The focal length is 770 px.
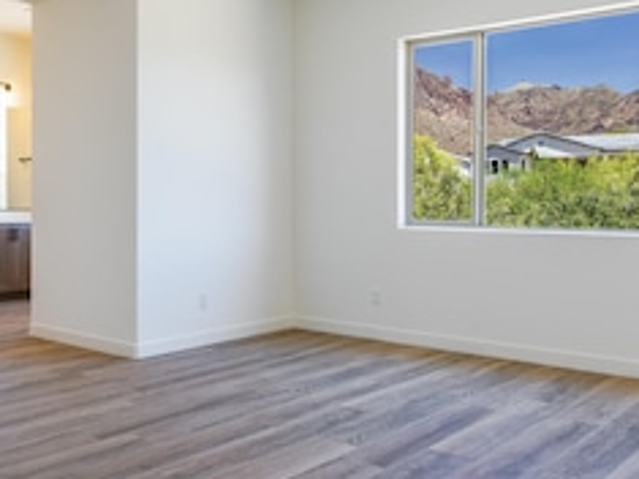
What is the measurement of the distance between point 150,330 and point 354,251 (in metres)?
1.71

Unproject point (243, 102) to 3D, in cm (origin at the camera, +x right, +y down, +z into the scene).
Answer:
(-60, -103, 573)

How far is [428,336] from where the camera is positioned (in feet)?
18.3

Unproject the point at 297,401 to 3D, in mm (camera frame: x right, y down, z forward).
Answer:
(-140, 837, 4041)

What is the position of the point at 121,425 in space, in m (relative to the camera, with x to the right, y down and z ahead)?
(-0.94, 0.86, 3.50)

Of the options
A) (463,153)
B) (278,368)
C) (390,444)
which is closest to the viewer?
(390,444)

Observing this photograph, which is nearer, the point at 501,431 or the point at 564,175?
the point at 501,431

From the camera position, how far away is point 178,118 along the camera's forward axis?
5182 mm

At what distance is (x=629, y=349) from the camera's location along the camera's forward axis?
4859 mm

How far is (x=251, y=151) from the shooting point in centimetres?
582

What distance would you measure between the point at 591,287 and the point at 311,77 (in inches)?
101

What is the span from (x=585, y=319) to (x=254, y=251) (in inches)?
91.4

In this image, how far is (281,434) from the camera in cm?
349

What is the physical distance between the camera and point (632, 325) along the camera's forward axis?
15.9ft

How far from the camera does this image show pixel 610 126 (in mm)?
5099

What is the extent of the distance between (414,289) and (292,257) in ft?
3.60

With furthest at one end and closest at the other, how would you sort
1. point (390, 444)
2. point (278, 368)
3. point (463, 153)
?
point (463, 153)
point (278, 368)
point (390, 444)

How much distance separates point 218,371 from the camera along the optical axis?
4.65 m

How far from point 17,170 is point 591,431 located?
6.76 metres

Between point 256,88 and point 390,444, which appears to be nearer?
point 390,444

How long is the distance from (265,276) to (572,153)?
2332 millimetres

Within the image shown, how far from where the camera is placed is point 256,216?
588cm
